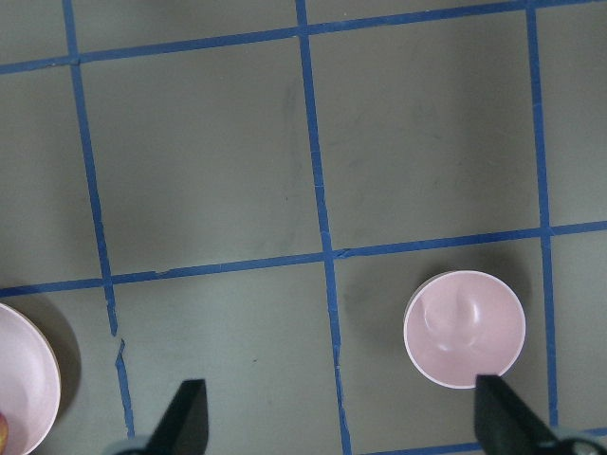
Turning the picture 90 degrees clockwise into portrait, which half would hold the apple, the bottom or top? Top.
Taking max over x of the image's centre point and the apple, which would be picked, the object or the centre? The centre.
